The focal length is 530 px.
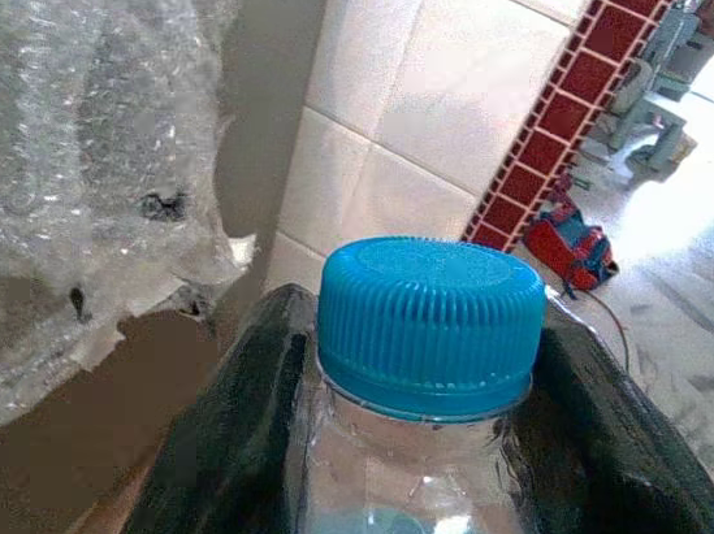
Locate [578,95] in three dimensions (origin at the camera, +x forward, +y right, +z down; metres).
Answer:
(0.588, 0.249, -0.193)

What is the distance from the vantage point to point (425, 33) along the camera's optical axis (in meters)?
0.633

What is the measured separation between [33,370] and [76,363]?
24mm

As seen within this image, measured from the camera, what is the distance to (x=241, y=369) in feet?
0.216

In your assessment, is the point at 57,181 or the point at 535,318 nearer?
the point at 535,318

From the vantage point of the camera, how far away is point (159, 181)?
1.031 feet

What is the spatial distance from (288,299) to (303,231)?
776mm

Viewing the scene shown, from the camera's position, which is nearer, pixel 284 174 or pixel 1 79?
pixel 1 79

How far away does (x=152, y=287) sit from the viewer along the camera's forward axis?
0.354 meters

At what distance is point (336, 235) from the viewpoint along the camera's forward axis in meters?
0.829

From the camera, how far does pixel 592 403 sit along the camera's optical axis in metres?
0.062

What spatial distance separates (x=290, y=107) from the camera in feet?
2.226

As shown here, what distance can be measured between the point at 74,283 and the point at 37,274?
1.9 cm

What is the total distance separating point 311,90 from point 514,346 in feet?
2.325

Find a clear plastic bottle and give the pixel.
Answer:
(432, 318)

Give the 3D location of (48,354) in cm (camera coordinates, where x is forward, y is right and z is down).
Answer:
(31.7, -18.8, 5.3)

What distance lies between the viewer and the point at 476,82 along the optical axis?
635 millimetres

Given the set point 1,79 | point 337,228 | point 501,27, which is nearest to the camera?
point 1,79
